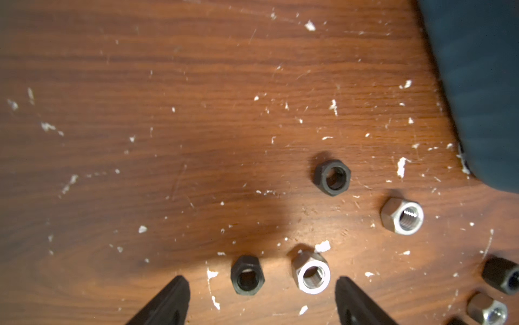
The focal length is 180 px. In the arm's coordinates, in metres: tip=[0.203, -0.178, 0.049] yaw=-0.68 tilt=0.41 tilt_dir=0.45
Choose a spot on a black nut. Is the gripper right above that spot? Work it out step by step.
Black nut: at (247, 278)
Where the gripper would land: (251, 249)
Offset right in the picture ≈ -0.004 m
Offset up in the picture ≈ -0.016 m
Picture right, in the arm's axes = (cos(yaw), sin(yaw)) = (cos(-0.68), sin(-0.68)) = (0.778, -0.629)
Picture up, in the arm's axes = (-sin(yaw), cos(yaw)) = (0.629, 0.778)
Move = offset right * picture right + offset up * picture up = -0.004 * (0.778, -0.629) + (-0.016) * (0.629, 0.778) = (-0.013, -0.010) m
New position = tip + move = (0.203, -0.178) + (-0.013, -0.010) = (0.190, -0.188) m
Distance to move = sqrt((-0.013)^2 + (-0.010)^2) = 0.016 m
Lined up (within 0.02 m)? 0.016 < 0.02, so yes
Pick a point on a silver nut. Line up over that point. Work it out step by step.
Silver nut: at (310, 276)
Where the gripper would land: (251, 249)
Offset right in the picture ≈ 0.042 m
Offset up in the picture ≈ -0.020 m
Picture right, in the arm's axes = (cos(yaw), sin(yaw)) = (cos(-0.68), sin(-0.68)) = (0.778, -0.629)
Picture up, in the arm's axes = (-sin(yaw), cos(yaw)) = (0.629, 0.778)
Move = offset right * picture right + offset up * picture up = 0.042 * (0.778, -0.629) + (-0.020) * (0.629, 0.778) = (0.020, -0.042) m
New position = tip + move = (0.203, -0.178) + (0.020, -0.042) = (0.223, -0.220) m
Distance to move = sqrt(0.020^2 + (-0.042)^2) = 0.047 m
Lined up already (within 0.02 m)? 0.047 >= 0.02, so no
